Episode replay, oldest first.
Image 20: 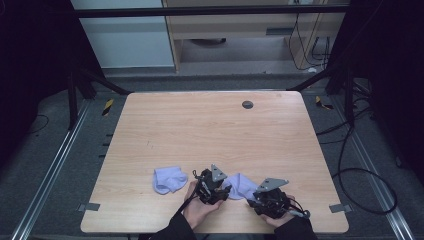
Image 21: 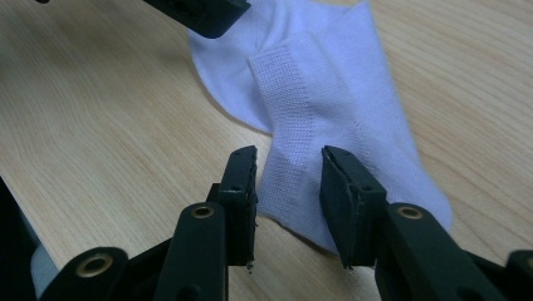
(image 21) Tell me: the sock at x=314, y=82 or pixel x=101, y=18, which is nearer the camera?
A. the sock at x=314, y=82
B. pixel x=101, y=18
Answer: A. the sock at x=314, y=82
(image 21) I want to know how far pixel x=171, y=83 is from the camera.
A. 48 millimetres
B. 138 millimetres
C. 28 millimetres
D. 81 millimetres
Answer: B. 138 millimetres
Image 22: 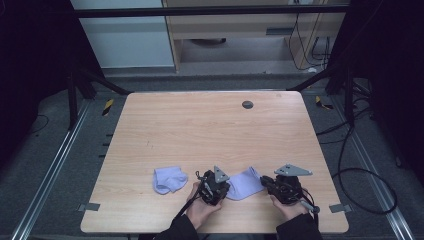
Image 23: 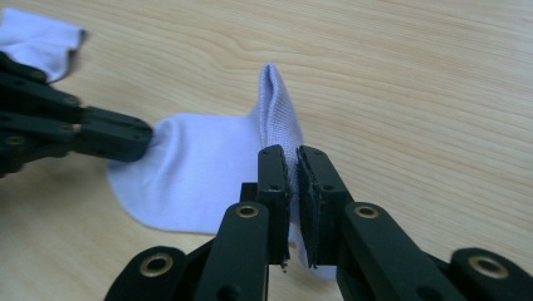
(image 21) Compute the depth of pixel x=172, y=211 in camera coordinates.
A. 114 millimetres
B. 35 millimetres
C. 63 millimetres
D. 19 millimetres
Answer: A. 114 millimetres
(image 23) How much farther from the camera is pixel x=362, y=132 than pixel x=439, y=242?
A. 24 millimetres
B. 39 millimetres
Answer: B. 39 millimetres
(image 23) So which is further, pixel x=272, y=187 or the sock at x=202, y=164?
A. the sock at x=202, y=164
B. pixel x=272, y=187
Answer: A. the sock at x=202, y=164
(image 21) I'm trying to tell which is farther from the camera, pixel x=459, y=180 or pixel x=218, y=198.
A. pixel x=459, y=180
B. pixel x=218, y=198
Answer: A. pixel x=459, y=180
